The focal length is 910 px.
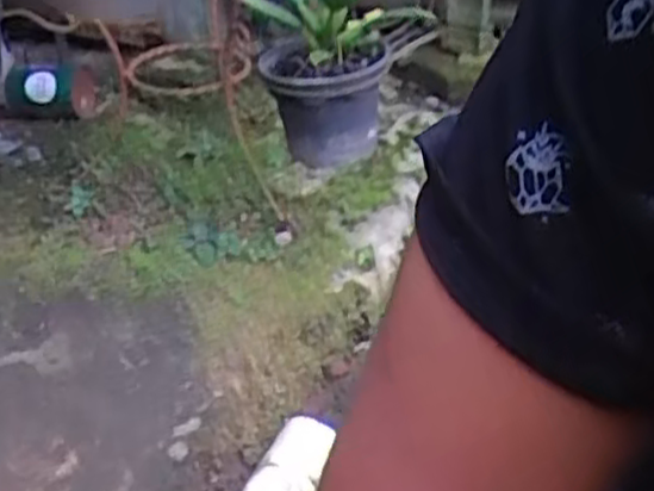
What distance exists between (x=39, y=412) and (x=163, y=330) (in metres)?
0.195

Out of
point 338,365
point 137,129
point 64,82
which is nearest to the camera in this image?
point 338,365

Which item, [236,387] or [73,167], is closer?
[236,387]

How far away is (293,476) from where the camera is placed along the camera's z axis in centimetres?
99.8

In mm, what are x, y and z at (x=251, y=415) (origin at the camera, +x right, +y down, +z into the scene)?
(-95, 216, 1148)

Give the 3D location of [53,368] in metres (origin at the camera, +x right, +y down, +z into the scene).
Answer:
(-0.355, 0.160, 1.170)

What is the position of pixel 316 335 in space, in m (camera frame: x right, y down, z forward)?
(-0.015, 0.124, 1.251)

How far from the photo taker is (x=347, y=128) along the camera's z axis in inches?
45.24

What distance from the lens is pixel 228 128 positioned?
1.660m

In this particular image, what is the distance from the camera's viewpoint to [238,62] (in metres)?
1.458

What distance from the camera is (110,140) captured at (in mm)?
1572

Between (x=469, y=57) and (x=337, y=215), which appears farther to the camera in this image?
(x=469, y=57)

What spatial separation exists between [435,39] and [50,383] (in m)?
1.059

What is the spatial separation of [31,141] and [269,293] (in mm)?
622

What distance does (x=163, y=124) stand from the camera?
1.637 metres

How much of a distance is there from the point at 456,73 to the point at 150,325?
2.920ft

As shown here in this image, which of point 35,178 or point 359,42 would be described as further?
point 35,178

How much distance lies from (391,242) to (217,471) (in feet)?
1.688

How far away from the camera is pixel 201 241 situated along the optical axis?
1.367 meters

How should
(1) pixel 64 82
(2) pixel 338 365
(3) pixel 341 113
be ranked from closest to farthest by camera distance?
(3) pixel 341 113 → (2) pixel 338 365 → (1) pixel 64 82

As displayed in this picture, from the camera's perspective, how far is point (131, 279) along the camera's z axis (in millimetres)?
1330

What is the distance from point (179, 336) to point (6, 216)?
16.74 inches

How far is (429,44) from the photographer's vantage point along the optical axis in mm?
1821
